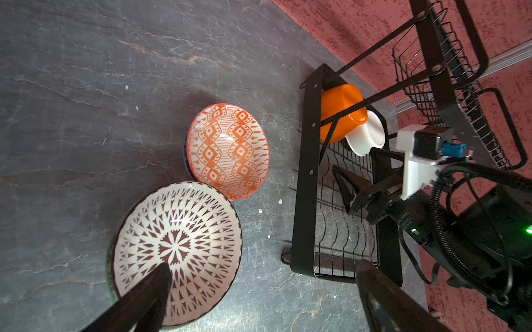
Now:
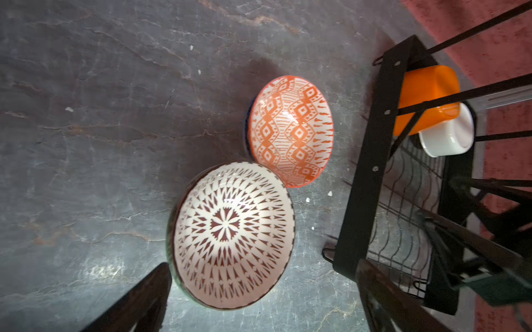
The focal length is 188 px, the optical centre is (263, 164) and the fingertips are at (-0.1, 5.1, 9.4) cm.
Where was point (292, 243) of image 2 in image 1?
[240, 249]
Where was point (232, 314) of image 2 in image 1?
out of view
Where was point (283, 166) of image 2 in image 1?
[229, 183]
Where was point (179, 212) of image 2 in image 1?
[117, 239]
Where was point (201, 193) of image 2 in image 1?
[144, 219]
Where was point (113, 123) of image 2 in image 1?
[41, 167]
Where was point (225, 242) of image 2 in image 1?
[176, 264]
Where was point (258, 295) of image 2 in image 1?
[210, 305]
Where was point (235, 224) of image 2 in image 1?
[185, 245]
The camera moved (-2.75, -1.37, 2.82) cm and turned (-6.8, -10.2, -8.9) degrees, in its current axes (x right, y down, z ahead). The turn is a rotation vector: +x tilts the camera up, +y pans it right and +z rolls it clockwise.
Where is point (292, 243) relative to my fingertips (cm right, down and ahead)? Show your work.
Same point in image 1: (240, 249)
Lens distortion: small
With the camera's turn undone = (240, 249) rotated by (6.8, 10.2, 8.9) degrees = (263, 221)
Disparity in x = 263 − 292 = -29 px
Pixels from centre = 263 − 263 = 0 px
Depth = (focal length × move right − pixels from centre × move ahead) ÷ disparity = (188 × (-2.75) − 0 × 2.82) ÷ (-29) = (-517 − 0) ÷ (-29) = -517 ÷ (-29) = 17.8 cm
Right of the camera ≈ 2.7 cm
Down from the camera ≈ 6.9 cm
Offset = (right, down, depth) − fingertips = (2.7, 6.9, 17.8) − (-0.1, 5.1, 9.4) = (2.8, 1.8, 8.4) cm
Between the fingers? no
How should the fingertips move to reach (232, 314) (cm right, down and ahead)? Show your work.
Same point in image 1: out of view, so can't triangulate
Estimated depth ≈ 24.2 cm
Right of the camera ≈ -4.1 cm
Down from the camera ≈ 18.1 cm
Offset = (right, down, depth) − fingertips = (-4.1, 18.1, 24.2) − (-0.1, 5.1, 9.4) = (-4.0, 13.0, 14.8) cm
Between the fingers? no
